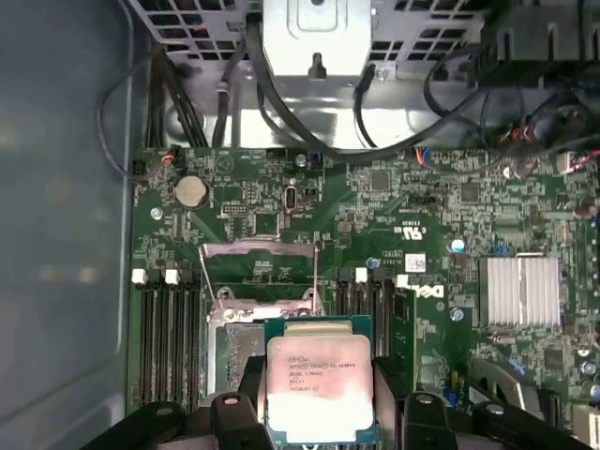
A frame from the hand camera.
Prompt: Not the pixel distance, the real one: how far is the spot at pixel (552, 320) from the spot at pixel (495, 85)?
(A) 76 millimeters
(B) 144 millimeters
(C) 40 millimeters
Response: B

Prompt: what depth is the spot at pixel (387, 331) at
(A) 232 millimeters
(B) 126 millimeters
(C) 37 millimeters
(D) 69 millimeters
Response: A

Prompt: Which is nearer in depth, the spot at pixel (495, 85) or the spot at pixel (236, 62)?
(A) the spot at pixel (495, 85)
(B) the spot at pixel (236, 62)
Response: A

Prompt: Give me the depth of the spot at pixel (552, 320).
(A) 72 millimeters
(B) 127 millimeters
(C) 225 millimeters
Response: C

